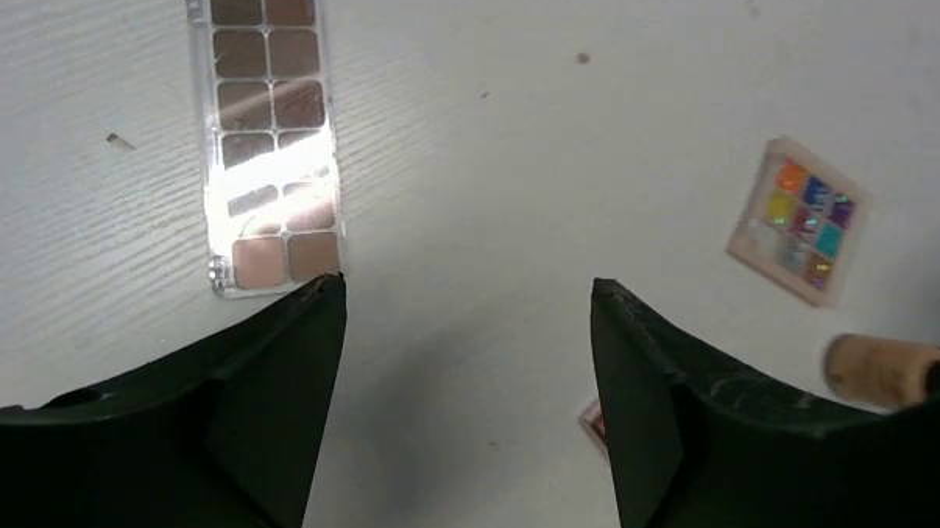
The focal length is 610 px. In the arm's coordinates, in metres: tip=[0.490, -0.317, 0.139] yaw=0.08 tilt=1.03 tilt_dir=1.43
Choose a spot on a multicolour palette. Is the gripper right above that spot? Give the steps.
Multicolour palette: at (798, 229)
Spot straight below the gripper: (380, 288)
Gap right in the image ≈ 0.230 m
Gap up in the image ≈ 0.032 m
Image right, in the arm's axes = (cos(yaw), sin(yaw)) = (cos(0.08), sin(0.08)) = (0.997, 0.080)
Image up, in the arm's axes = (-sin(yaw), cos(yaw)) = (-0.080, 0.997)
Move = gap right × image right + gap up × image up = 0.230 × (0.997, 0.080) + 0.032 × (-0.080, 0.997) = (0.227, 0.050) m
New position = tip + move = (0.490, -0.317) + (0.227, 0.050) = (0.717, -0.267) m
Distance to move = √(0.227² + 0.050²) = 0.232 m
Lined up (within 0.02 m)? 0.232 ≥ 0.02, so no
